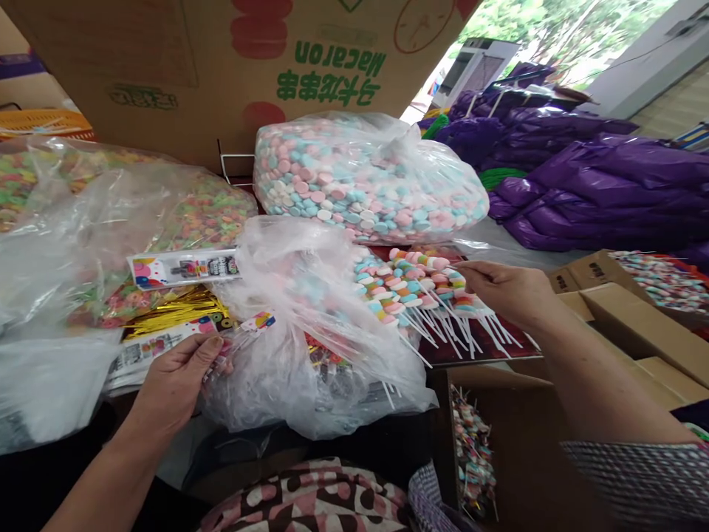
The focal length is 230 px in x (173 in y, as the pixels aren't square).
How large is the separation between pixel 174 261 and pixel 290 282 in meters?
0.17

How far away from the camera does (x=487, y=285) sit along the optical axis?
1.026ft

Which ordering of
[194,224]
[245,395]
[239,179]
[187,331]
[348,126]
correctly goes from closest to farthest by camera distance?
1. [245,395]
2. [187,331]
3. [194,224]
4. [348,126]
5. [239,179]

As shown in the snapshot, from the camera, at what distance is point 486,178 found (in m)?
2.27

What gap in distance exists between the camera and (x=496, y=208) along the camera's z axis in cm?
202.8

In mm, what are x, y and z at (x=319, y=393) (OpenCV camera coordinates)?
(-48, 215, 291)

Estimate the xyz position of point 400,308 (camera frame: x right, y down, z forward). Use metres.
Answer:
(0.064, 0.085, 0.376)

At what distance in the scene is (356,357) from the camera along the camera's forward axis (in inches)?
11.66

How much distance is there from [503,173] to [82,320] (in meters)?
2.75

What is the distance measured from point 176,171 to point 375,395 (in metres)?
0.70

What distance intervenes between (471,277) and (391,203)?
20.7 centimetres

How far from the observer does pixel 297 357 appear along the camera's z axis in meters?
0.28

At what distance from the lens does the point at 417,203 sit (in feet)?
1.45

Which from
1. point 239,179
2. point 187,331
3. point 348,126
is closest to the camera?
point 187,331

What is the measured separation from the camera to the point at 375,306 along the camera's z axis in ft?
1.20

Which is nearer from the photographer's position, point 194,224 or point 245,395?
point 245,395

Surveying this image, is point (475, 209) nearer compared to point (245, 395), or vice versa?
point (245, 395)

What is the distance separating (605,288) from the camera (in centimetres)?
116.4

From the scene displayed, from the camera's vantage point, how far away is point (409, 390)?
31.1 cm

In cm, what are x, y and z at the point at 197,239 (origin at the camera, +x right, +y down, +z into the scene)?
(-28.4, -6.5, 36.5)

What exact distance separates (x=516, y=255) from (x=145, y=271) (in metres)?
2.23

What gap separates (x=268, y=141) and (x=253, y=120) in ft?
0.43

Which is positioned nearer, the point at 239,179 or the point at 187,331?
the point at 187,331
